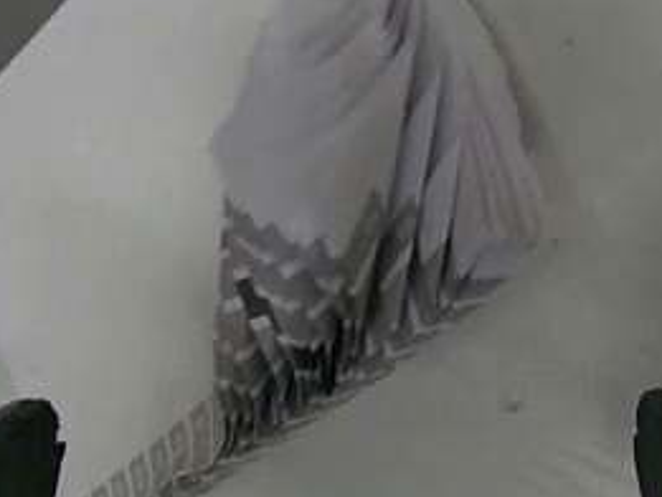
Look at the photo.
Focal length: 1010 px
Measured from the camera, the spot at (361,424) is 19.5 cm away.
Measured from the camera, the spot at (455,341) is 18.2 cm away.
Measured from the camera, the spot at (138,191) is 19.5 cm away.
